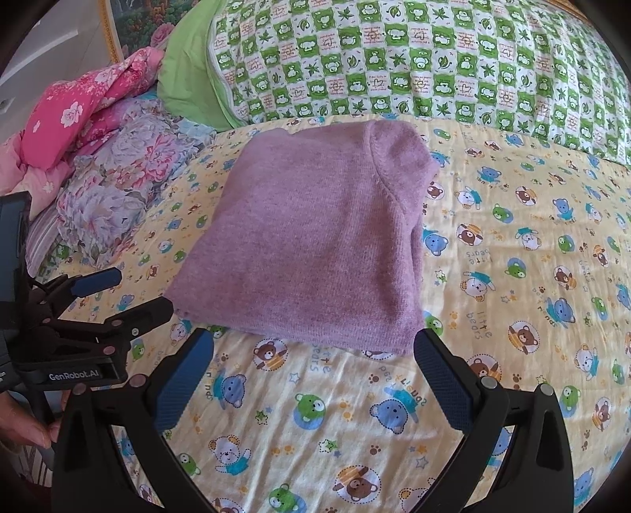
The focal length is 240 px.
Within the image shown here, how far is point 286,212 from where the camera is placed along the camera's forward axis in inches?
8.07

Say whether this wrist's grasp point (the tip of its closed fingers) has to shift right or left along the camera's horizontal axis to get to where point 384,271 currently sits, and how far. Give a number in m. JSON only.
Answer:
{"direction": "right", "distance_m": 0.047}

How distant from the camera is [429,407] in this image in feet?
0.434

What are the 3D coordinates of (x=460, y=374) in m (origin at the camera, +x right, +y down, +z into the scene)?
(0.052, 0.040, 0.068)

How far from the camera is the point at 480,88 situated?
0.257 metres

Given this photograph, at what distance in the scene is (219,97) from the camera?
45.3cm

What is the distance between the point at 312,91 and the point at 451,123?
267mm

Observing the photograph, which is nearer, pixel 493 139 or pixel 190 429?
pixel 190 429

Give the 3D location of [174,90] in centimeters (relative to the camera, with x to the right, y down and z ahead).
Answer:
(-36.6, -45.2, 44.9)

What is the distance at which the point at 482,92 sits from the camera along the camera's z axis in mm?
259

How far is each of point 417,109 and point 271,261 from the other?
38.5 cm

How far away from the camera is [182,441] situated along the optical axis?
0.136 m

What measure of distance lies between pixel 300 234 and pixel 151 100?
665mm

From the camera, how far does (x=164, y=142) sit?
0.478 m

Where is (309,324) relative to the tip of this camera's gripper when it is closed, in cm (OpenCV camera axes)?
(-0.3, 0.7, 3.1)

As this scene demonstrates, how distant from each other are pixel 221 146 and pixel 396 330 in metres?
0.542

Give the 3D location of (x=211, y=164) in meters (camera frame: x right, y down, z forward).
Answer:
(-0.209, -0.197, 0.443)

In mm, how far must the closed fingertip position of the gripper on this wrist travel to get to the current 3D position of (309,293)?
39

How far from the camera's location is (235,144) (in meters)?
0.470

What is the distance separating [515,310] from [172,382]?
23.9 cm

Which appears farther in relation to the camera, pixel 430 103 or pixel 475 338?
pixel 430 103

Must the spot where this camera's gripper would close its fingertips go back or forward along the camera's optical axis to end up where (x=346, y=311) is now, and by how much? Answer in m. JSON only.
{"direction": "forward", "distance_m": 0.024}

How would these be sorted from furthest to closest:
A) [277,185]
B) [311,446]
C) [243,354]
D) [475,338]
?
[277,185]
[243,354]
[475,338]
[311,446]

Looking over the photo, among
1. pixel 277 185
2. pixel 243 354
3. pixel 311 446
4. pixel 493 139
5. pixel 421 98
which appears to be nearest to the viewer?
pixel 311 446

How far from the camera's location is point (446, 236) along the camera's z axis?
9.14 inches

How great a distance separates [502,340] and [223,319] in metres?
0.227

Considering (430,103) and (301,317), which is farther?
(430,103)
